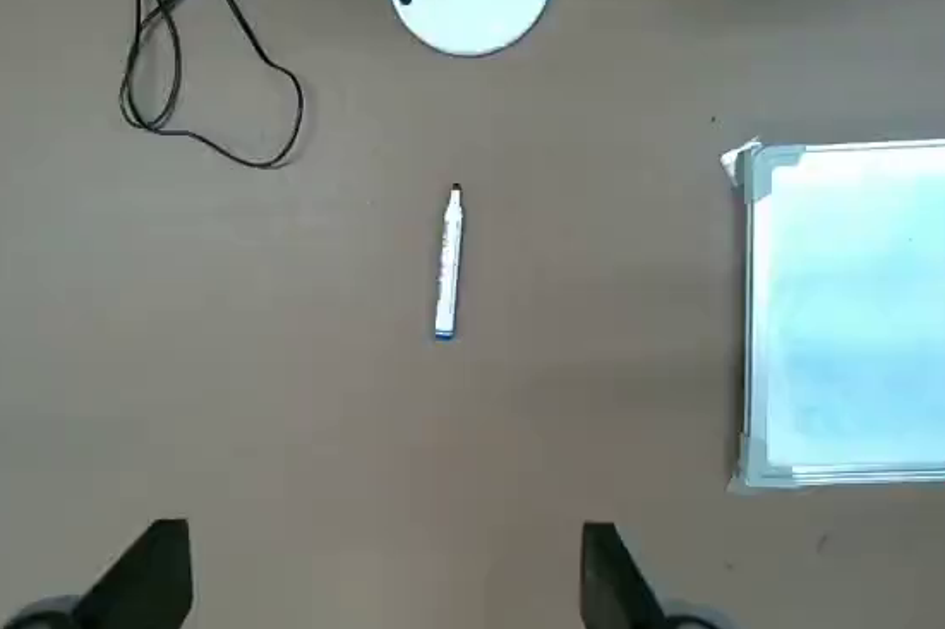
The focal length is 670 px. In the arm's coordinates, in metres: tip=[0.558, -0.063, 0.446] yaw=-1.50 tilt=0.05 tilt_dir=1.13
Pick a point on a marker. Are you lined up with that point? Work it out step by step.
Marker: pixel (446, 266)
Spot straight below the gripper: (445, 323)
Offset right in the picture ≈ 0.002 m
Offset up in the picture ≈ 0.050 m
Picture right, in the arm's axes = (cos(yaw), sin(yaw)) = (cos(-1.50), sin(-1.50)) = (0.071, -0.997)
Picture up, in the arm's axes = (-sin(yaw), cos(yaw)) = (0.997, 0.071)
Move = offset right × picture right + offset up × picture up = 0.002 × (0.071, -0.997) + 0.050 × (0.997, 0.071) = (0.050, 0.002) m
Goal = tip + move = (0.558, -0.063) + (0.050, 0.002) = (0.608, -0.061) m
Distance to move = √(0.050² + 0.002²) = 0.050 m
Lined up (within 0.02 m)? 0.050 ≥ 0.02, so no
